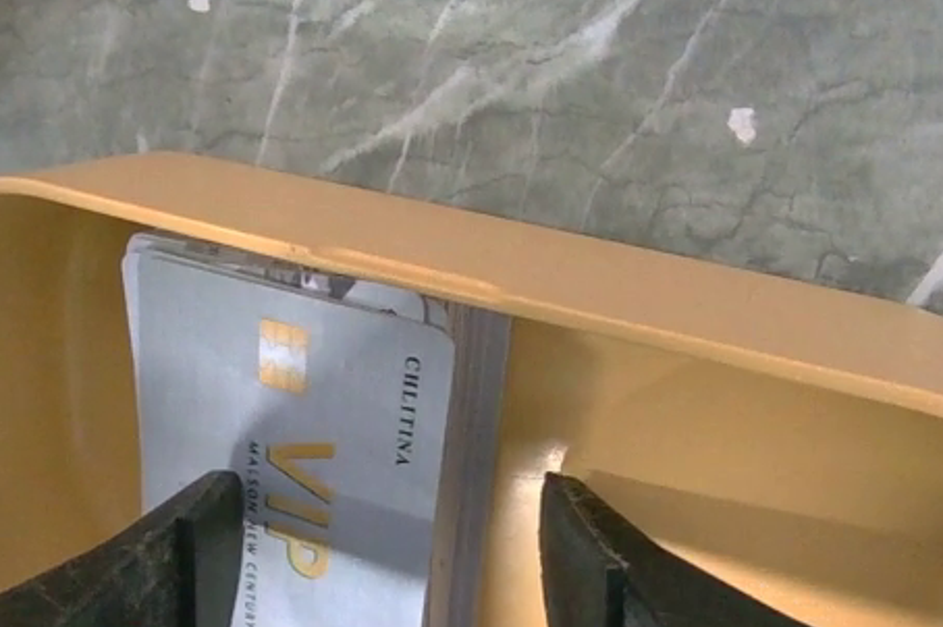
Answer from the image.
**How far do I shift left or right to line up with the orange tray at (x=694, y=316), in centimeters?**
3.7 to the right

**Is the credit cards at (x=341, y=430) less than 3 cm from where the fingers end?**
yes

